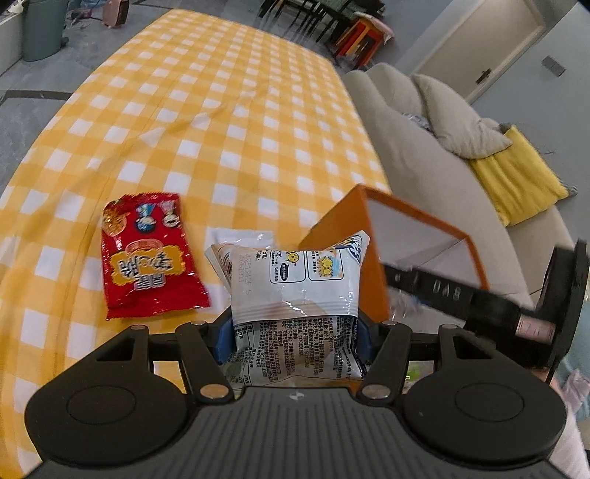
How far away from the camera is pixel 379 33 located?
6.443ft

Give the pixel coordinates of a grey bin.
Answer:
[40,29]

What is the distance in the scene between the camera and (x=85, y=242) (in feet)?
0.658

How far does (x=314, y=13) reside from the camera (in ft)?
8.507

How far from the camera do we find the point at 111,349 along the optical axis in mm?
73

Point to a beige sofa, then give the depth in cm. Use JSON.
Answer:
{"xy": [423, 147], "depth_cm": 79.9}

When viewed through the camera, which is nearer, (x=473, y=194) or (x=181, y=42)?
(x=181, y=42)

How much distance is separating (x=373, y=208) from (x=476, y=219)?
65.8 cm

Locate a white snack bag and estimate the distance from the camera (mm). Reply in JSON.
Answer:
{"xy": [295, 279], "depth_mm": 117}

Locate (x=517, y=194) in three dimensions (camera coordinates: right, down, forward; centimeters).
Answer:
(90.3, -21.2, 83.6)

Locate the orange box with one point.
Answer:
(368,228)

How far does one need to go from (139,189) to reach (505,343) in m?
0.352

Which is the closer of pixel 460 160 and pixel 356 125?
pixel 356 125

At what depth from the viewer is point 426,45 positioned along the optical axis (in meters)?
1.805

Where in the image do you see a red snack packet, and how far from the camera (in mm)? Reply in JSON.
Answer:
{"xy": [147, 254], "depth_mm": 206}

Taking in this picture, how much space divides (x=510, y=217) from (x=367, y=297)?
3.527 ft

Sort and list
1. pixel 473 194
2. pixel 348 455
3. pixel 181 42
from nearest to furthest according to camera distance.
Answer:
pixel 348 455 → pixel 181 42 → pixel 473 194

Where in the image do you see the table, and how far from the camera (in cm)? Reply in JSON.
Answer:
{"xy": [221, 110], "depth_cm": 38.3}

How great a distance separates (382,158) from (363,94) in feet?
1.157

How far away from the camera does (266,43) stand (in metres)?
0.646

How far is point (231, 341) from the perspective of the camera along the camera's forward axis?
0.117 meters

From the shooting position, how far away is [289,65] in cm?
61.5

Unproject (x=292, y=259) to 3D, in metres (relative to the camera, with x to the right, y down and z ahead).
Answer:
(-0.001, 0.006, 0.121)
